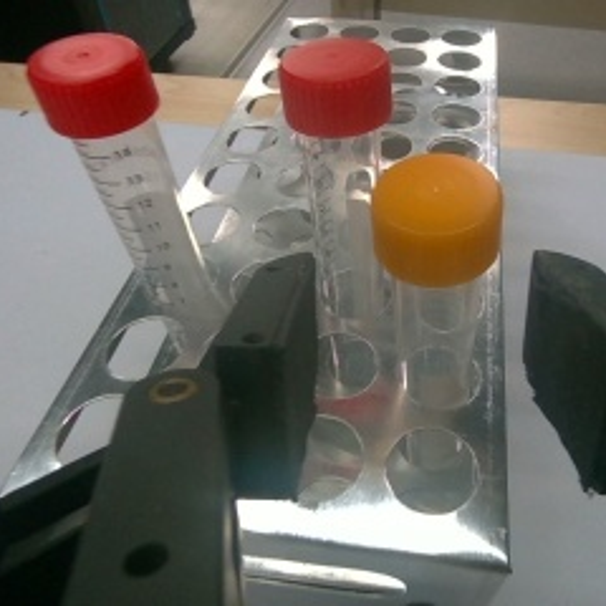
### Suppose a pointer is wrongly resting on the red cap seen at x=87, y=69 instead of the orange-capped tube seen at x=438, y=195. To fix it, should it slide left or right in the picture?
right

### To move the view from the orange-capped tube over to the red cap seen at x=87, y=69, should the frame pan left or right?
left

